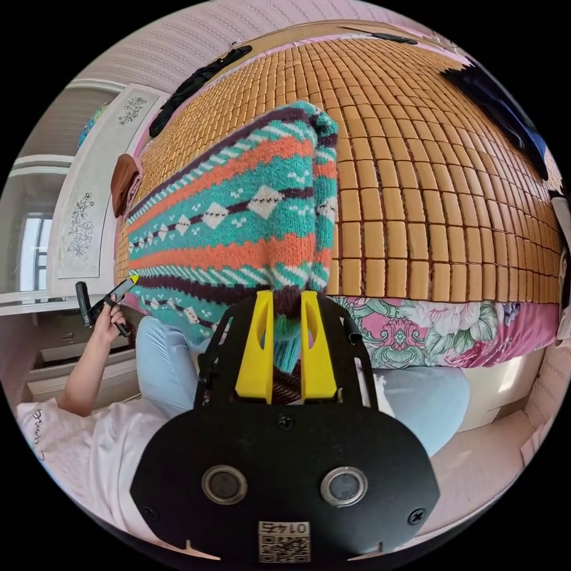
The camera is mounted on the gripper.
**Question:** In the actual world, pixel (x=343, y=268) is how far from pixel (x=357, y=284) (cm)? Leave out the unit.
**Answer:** 2.3

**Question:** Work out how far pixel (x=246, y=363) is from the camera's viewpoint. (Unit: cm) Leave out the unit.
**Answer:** 6.9

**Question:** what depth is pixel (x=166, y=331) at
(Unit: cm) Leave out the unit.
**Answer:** 40.6

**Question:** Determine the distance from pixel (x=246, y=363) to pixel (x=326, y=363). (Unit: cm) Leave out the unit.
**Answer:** 3.5

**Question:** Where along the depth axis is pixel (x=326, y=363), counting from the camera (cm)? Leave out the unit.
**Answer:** 6.9

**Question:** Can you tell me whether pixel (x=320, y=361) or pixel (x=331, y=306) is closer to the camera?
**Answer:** pixel (x=320, y=361)

